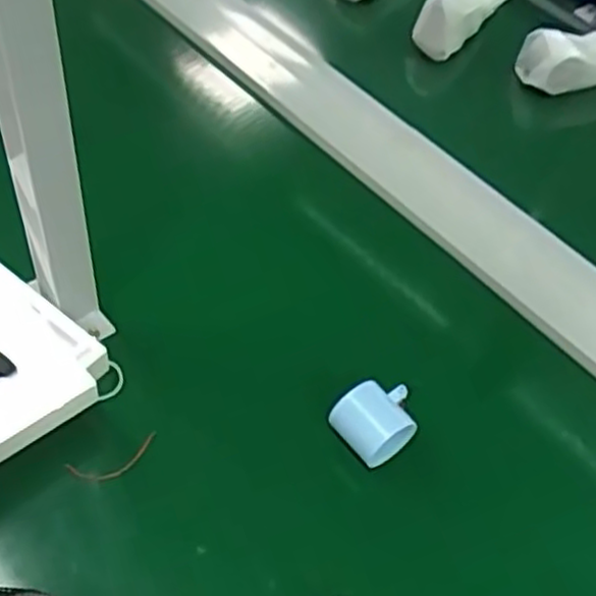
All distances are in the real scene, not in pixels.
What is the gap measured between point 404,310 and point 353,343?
0.382ft

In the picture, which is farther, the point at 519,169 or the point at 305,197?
the point at 305,197

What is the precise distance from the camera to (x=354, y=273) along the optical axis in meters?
1.495

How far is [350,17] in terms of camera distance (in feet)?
4.454

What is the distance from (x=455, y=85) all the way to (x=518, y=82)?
0.120 metres

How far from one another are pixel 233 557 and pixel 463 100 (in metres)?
0.849

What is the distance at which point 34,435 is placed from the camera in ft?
1.918

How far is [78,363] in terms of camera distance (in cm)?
64.3

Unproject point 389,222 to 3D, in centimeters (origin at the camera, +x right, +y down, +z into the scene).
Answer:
(16.5, -13.5, 146.1)

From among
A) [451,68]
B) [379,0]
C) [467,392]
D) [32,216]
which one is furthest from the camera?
[467,392]

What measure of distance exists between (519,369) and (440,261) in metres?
0.242

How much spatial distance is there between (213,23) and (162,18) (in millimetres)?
84

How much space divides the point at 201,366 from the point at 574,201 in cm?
69.1

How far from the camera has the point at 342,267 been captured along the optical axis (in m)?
1.491

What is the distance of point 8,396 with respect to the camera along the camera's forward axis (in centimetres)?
59.5

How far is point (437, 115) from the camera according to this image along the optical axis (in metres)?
1.244

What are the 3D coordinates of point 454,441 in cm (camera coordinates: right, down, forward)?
(29.7, 27.6, 149.7)

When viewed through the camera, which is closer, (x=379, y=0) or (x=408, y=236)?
(x=379, y=0)

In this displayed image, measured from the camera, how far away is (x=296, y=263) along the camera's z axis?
1496 millimetres

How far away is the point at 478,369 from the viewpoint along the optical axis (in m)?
1.456

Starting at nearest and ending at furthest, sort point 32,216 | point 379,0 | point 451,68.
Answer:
point 32,216, point 451,68, point 379,0

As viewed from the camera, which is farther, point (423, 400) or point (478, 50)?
point (423, 400)

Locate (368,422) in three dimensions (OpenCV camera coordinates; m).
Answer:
(0.059, 0.105, 0.654)
